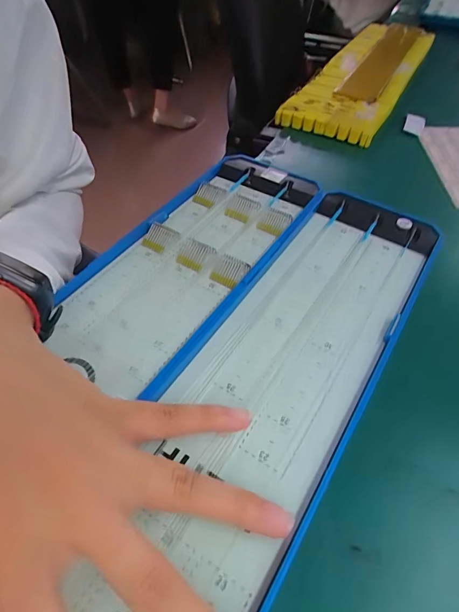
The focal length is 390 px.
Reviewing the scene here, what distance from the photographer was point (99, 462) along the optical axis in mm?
144

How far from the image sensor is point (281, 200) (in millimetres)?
290

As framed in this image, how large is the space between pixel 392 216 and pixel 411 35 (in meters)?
0.400

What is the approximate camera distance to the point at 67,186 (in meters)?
0.303

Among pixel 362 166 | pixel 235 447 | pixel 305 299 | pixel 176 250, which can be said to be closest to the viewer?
pixel 235 447

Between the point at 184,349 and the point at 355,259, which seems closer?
the point at 184,349

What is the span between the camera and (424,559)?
45.4cm

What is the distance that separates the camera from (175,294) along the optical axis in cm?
23.3

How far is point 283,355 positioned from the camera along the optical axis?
207 millimetres

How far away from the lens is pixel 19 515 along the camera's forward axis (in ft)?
0.402

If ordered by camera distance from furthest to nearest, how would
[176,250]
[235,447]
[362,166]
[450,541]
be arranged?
[450,541]
[362,166]
[176,250]
[235,447]

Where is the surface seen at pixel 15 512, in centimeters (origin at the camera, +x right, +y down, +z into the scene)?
(-6.7, 6.5, 12.3)

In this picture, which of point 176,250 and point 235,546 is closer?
point 235,546

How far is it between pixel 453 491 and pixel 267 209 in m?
0.409

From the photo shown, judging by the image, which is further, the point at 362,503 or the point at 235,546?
the point at 362,503

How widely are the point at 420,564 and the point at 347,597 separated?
9.4cm

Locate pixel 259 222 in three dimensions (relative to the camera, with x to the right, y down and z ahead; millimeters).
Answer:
(21, -58, 271)

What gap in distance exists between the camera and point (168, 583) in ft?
0.415

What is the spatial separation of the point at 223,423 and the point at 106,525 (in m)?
0.060

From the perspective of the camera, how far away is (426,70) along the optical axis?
1.569 ft

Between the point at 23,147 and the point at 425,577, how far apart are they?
0.581 m

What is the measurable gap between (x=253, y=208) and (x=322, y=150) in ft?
0.437

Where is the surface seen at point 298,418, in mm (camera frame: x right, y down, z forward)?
(33, 53, 184)
